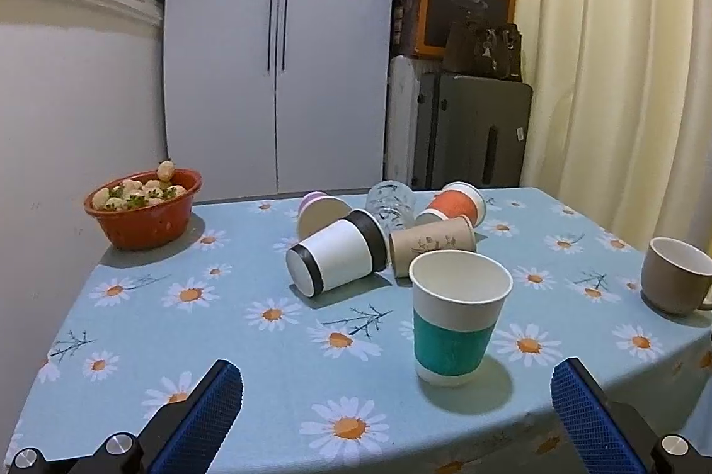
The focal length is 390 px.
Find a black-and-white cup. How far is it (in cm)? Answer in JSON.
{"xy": [338, 253], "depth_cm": 38.4}
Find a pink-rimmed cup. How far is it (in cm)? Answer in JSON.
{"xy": [316, 209], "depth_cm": 44.9}
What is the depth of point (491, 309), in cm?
25.5
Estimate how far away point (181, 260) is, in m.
0.44
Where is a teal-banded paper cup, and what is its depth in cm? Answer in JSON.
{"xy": [457, 316], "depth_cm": 25.4}
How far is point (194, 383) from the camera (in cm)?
27.1
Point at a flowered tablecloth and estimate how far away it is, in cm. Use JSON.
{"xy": [271, 401], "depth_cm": 26.8}
